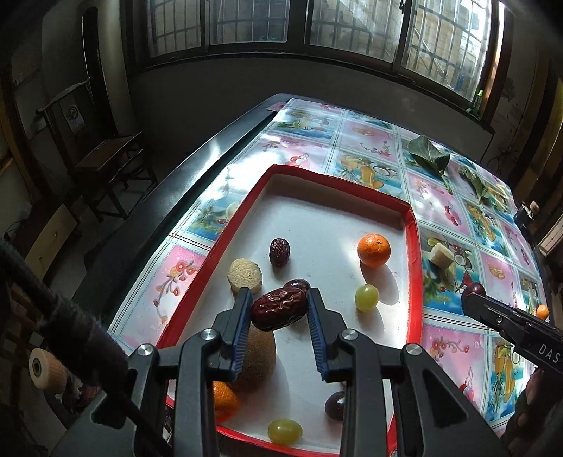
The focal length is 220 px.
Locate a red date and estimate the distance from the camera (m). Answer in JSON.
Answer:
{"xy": [280, 309], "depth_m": 0.108}

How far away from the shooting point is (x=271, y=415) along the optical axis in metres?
0.130

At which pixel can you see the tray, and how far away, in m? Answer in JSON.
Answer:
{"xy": [412, 267], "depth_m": 0.206}

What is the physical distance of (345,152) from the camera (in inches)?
14.83

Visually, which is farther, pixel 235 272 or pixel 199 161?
pixel 199 161

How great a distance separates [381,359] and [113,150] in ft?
4.601

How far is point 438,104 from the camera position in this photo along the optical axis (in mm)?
823

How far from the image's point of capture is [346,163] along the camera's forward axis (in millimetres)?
351

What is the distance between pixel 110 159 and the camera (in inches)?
33.30

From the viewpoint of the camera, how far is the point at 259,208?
261mm

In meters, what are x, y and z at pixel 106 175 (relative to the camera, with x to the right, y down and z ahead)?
(-0.944, -0.342, 0.869)

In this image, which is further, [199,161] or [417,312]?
[199,161]

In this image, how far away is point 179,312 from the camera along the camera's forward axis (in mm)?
158

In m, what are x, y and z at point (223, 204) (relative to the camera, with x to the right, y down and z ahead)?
(-0.073, -0.043, 0.273)

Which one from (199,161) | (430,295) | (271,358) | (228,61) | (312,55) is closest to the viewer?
(271,358)

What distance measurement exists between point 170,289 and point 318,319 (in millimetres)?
166

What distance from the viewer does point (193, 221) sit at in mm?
254

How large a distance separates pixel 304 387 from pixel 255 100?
1.407 metres

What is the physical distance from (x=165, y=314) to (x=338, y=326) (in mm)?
168
